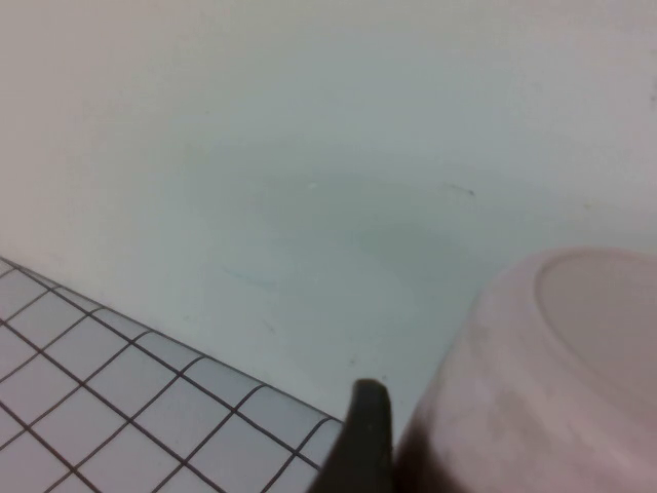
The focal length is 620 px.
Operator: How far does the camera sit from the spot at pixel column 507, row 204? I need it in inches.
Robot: Approximately 8.1 inches.
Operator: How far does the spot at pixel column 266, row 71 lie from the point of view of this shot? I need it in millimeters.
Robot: The spot at pixel column 266, row 71 sits about 230 millimeters away.
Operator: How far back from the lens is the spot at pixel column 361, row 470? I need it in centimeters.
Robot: Roughly 8.2 centimeters.
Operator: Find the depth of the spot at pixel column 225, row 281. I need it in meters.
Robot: Close to 0.335 meters.
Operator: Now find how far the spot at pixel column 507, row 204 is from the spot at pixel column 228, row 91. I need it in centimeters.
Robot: Estimated: 11.7 centimeters.
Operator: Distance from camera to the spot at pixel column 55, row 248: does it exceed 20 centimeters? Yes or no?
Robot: yes
